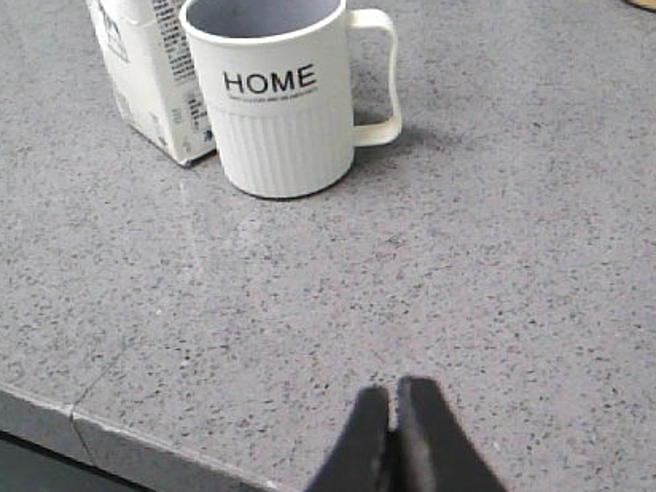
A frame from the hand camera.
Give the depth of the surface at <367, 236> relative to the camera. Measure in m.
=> about 0.398 meters
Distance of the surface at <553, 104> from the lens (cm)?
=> about 47.5 centimeters
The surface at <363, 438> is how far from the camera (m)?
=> about 0.095 meters
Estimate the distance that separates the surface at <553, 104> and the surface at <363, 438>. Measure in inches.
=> about 16.5 inches
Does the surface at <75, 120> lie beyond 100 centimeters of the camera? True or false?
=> false
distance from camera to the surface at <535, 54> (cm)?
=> about 52.4 centimeters
